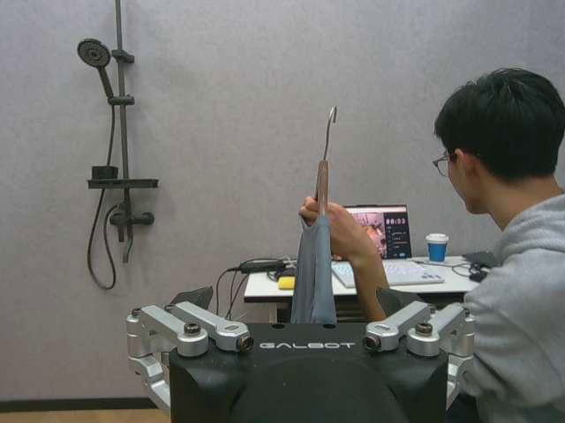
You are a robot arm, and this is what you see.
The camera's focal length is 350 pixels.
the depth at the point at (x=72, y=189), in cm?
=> 159.2 centimetres
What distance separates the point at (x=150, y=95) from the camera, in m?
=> 1.554 metres
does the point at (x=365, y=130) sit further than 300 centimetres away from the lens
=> no
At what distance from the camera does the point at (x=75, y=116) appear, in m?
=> 1.561 metres
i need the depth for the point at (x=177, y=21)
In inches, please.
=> 60.0 inches
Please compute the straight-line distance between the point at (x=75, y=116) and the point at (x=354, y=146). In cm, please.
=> 127.3 centimetres
